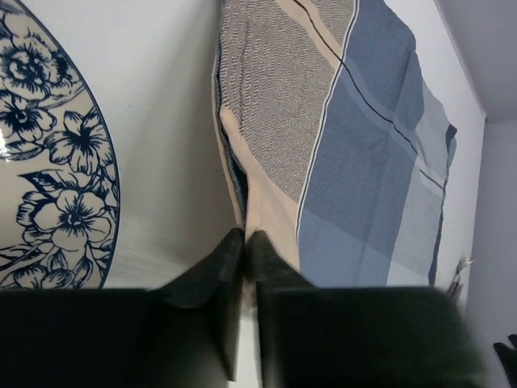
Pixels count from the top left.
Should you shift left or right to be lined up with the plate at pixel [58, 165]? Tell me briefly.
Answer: The plate at pixel [58, 165]? left.
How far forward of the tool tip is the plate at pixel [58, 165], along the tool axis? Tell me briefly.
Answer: Roughly 1.0 inches ahead of the tips.
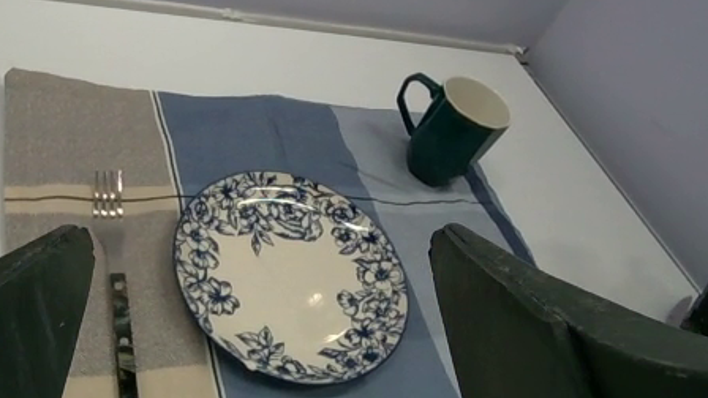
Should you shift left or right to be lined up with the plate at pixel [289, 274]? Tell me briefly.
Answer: The plate at pixel [289, 274]? right.
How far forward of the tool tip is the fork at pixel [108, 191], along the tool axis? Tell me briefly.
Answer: Roughly 9.6 inches ahead of the tips.
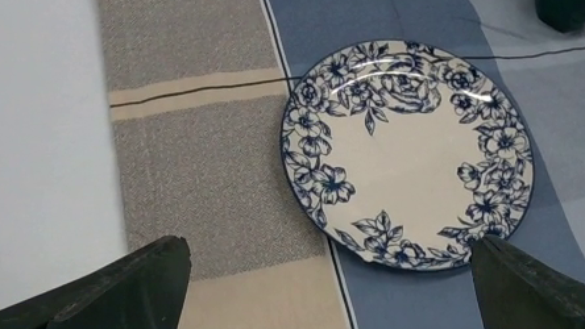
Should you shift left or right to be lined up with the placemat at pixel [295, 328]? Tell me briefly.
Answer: The placemat at pixel [295, 328]? left.
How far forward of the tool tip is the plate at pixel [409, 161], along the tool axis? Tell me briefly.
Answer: Roughly 8.3 inches ahead of the tips.
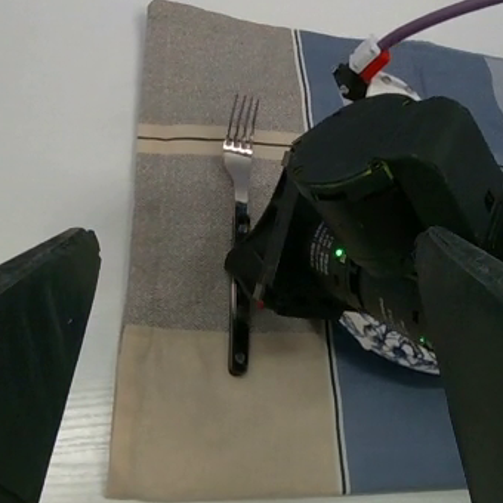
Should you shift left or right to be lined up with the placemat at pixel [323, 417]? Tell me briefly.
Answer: The placemat at pixel [323, 417]? right.
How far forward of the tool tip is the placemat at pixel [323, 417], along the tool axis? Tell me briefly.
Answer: Roughly 1.4 inches ahead of the tips.
